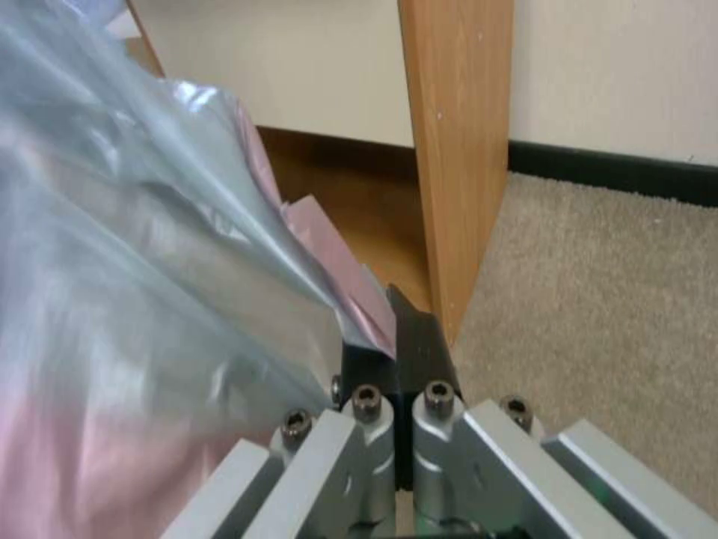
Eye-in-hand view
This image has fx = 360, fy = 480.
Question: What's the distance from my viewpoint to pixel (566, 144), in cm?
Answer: 68.0

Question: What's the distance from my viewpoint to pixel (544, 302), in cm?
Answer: 56.9

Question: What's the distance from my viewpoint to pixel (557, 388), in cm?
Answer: 49.8

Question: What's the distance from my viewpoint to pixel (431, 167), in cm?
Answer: 36.8

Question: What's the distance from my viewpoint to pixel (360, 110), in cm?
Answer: 38.2

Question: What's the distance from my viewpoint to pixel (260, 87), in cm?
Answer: 43.8

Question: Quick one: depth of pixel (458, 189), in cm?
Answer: 45.4

